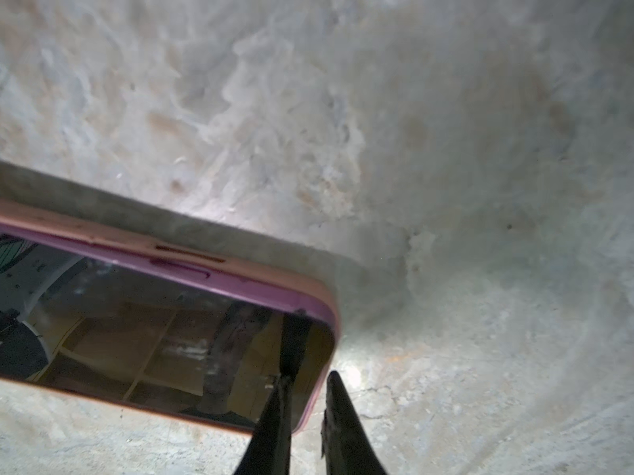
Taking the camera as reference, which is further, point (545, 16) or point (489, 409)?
point (489, 409)

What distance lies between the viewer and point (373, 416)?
4.78 inches

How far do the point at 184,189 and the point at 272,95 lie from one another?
38 mm

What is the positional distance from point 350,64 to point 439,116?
0.089 ft

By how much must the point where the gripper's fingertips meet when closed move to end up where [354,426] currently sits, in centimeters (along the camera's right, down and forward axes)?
(1.4, -0.1, -2.2)

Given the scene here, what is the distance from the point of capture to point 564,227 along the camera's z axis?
0.280 ft

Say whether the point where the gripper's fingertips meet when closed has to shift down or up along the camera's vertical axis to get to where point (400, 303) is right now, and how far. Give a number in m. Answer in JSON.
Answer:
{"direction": "up", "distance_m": 0.027}

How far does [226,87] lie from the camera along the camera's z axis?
7.0cm

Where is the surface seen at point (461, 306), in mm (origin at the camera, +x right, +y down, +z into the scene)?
(51, 23, 97)

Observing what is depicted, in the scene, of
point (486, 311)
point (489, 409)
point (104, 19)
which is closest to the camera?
point (104, 19)

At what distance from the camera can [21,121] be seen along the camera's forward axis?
0.073 metres

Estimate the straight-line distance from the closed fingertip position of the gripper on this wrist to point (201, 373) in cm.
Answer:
3.9

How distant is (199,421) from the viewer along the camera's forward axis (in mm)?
112

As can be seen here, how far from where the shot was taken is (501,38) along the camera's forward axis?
0.216 ft

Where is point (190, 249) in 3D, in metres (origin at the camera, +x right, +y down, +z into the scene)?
(-0.042, 0.004, 0.088)

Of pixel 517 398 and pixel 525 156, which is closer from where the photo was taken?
pixel 525 156

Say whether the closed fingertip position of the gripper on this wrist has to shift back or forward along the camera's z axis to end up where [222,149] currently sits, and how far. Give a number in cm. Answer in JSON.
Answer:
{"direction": "back", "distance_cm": 1.9}

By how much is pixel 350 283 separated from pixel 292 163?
4.3 cm

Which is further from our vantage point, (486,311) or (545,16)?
(486,311)

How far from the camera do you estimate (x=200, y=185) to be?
80mm

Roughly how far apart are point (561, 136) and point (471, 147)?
0.024 meters

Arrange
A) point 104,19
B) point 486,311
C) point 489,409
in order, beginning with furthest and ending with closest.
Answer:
point 489,409, point 486,311, point 104,19

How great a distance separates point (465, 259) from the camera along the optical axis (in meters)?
0.090

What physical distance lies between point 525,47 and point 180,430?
0.610 ft

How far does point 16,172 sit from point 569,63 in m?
0.157

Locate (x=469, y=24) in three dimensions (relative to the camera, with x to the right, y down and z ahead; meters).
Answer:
(0.036, -0.048, 0.065)

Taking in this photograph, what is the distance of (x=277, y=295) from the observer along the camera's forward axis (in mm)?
80
